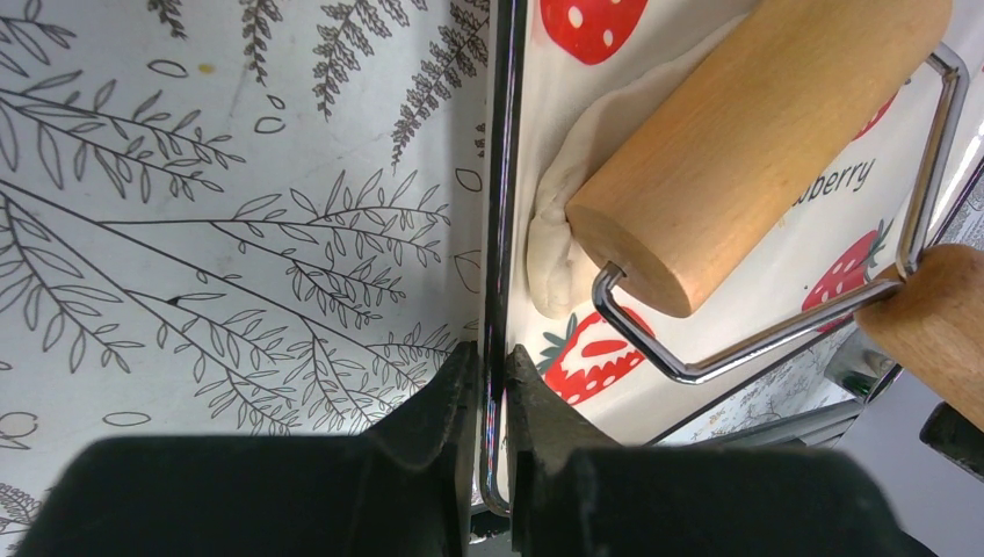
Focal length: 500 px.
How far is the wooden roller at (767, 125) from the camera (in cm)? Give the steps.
Actual size ≈ 3.9 cm
Opposite edges: (701, 65), (819, 173)
Size in pixels = √((819 − 701)² + (173 − 65)²) = 160 px
Distance from the camera = focal length × actual size ÷ size in pixels = 500 × 3.9 ÷ 160 = 12.2 cm
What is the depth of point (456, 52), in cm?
10.2
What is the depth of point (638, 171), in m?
0.117
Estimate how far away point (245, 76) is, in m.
0.084
